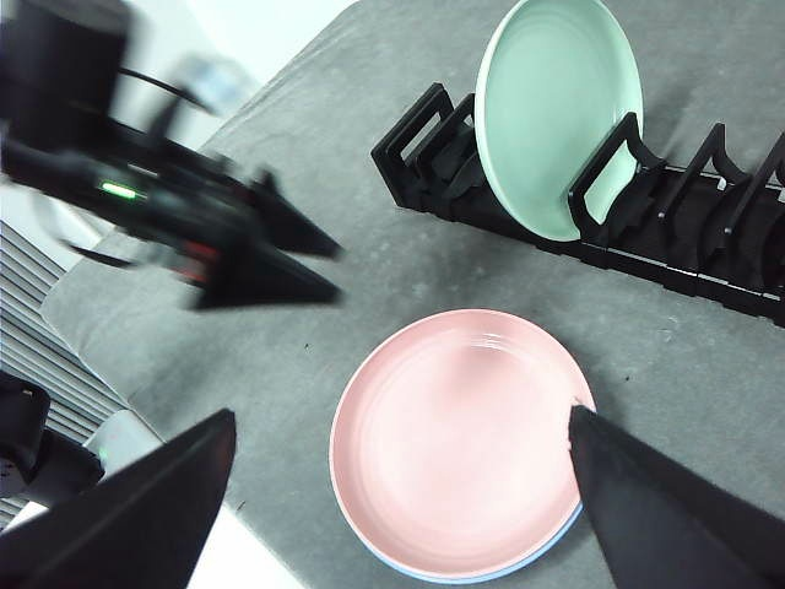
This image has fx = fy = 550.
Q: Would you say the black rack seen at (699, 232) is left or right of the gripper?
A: Right.
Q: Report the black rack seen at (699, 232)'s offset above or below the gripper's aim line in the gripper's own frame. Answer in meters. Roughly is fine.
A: Down by 0.04 meters.
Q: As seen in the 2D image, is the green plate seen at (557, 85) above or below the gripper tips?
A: Above.
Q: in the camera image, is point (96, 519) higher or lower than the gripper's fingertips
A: Lower.
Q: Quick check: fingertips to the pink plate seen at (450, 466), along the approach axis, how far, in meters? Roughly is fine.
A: 0.24 meters.
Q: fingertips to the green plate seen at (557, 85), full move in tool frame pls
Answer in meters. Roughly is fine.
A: Right by 0.13 meters, then up by 0.07 meters, then forward by 0.40 meters.
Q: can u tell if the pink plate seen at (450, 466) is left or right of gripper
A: Right.
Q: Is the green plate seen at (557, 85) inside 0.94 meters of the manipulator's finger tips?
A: Yes.
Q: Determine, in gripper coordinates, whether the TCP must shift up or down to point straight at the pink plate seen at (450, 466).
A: Down.
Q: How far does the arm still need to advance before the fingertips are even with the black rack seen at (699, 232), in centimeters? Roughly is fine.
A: 32 centimeters.
